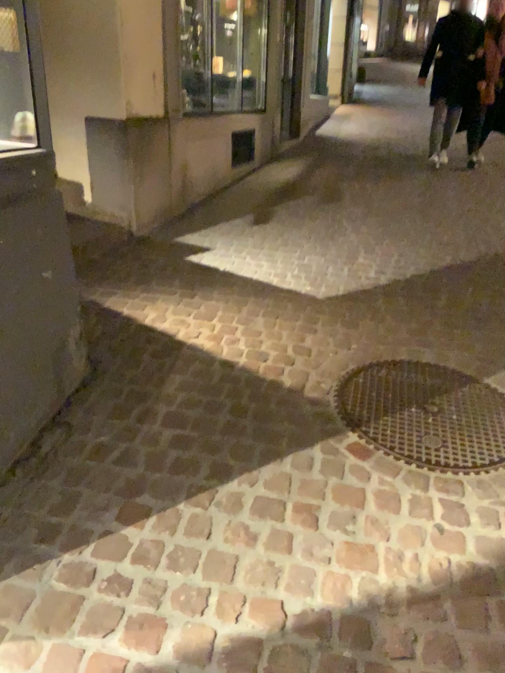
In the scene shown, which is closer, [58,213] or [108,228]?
[58,213]

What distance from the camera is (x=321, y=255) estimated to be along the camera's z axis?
144 inches

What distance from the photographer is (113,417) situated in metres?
2.03

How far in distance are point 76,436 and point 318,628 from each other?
1.03 meters

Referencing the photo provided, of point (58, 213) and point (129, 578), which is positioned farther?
point (58, 213)

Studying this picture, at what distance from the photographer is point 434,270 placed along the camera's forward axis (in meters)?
3.44

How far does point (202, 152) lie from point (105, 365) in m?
2.80

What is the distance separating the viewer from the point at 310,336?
2.65 meters

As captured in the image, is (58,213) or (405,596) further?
(58,213)

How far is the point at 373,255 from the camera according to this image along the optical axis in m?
3.66

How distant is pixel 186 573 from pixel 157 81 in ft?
10.3

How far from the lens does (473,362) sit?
2.40 meters

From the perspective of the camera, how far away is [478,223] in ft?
13.4

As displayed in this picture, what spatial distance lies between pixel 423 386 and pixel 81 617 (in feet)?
5.01

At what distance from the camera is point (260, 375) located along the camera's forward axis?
7.60ft

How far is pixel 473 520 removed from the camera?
1.67 meters

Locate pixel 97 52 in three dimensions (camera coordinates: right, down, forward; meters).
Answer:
(-1.01, -1.81, 3.67)

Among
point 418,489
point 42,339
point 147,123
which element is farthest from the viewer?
point 147,123

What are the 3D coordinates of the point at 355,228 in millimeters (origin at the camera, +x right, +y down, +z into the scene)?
(737, -714, 3979)

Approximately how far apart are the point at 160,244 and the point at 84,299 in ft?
3.26

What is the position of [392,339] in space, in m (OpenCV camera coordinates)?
(0.66, 0.05, 2.65)

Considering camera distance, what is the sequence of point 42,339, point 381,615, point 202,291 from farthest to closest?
point 202,291 > point 42,339 > point 381,615

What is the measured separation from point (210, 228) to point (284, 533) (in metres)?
2.76
